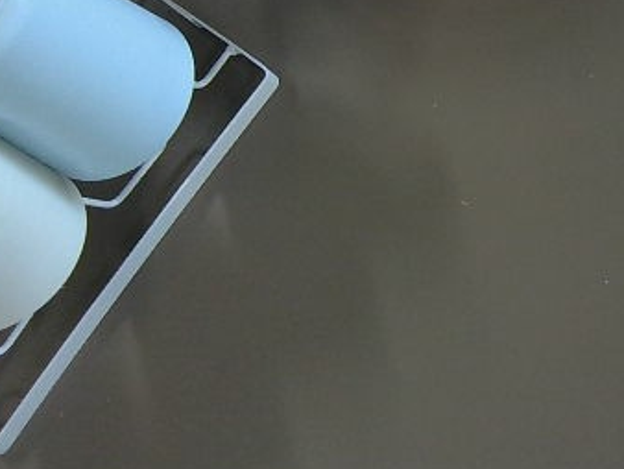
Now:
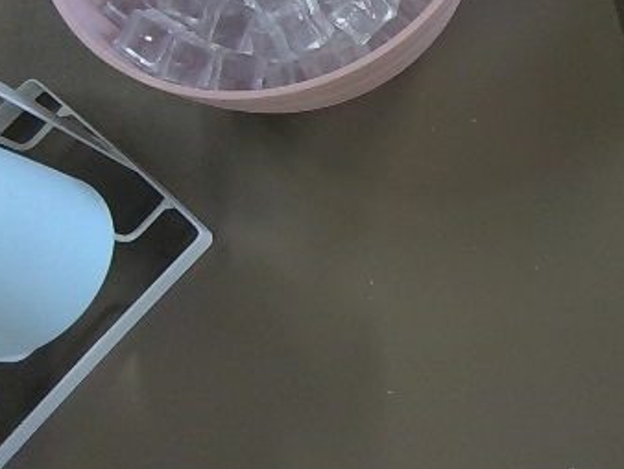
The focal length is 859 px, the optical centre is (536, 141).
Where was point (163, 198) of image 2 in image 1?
[227, 45]
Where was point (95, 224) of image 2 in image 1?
[174, 45]
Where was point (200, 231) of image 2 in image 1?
[266, 73]
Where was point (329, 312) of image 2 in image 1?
[397, 137]
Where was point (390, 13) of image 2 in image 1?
out of view
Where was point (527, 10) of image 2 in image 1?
out of view
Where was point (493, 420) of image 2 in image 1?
[565, 217]
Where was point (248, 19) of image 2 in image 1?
out of view
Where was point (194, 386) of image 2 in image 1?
[279, 216]
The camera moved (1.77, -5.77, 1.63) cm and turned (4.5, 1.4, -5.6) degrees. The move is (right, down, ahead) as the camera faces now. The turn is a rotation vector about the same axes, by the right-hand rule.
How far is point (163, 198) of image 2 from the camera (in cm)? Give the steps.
Same point in image 1: (227, 45)
Lens distortion: small
Without the rotation = (227, 45) rotated by (-4.5, -1.4, 5.6) degrees = (213, 81)
Disparity in y = 81 − 198 = -117 px
Pixels from centre = 81 − 141 = -60 px
Depth = (focal length × move down − pixels from centre × move ahead) ÷ disparity = (859 × (-5.77) − (-60) × 1.63) ÷ (-117) = (-4956.43 − (-97.8)) ÷ (-117) = -4858.63 ÷ (-117) = 41.5 cm
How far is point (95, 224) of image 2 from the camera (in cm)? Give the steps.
Same point in image 1: (174, 45)
Lens distortion: small
Without the rotation = (174, 45) rotated by (-4.5, -1.4, 5.6) degrees = (160, 76)
Disparity in y = 76 − 224 = -148 px
Pixels from centre = 76 − 141 = -65 px
Depth = (focal length × move down − pixels from centre × move ahead) ÷ disparity = (859 × (-5.77) − (-65) × 1.63) ÷ (-148) = (-4956.43 − (-105.95)) ÷ (-148) = -4850.48 ÷ (-148) = 32.8 cm
